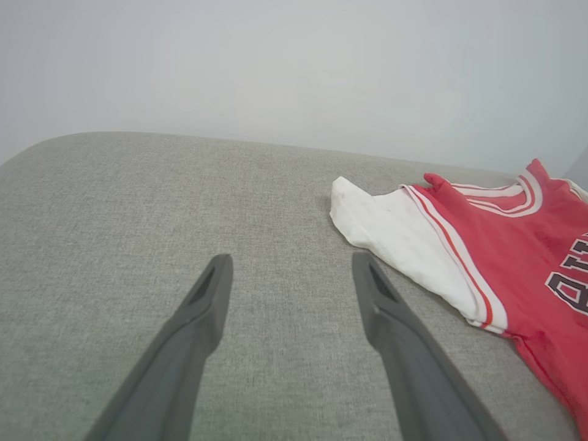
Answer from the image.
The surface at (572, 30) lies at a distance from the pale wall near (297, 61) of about forty-eight centimetres.
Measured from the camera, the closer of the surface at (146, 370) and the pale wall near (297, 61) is the surface at (146, 370).
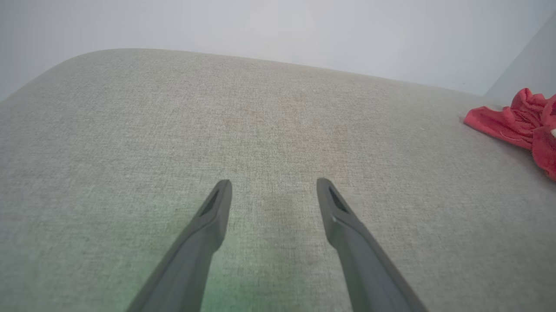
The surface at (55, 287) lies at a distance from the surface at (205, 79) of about twenty-two centimetres.
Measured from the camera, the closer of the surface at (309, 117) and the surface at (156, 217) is the surface at (156, 217).
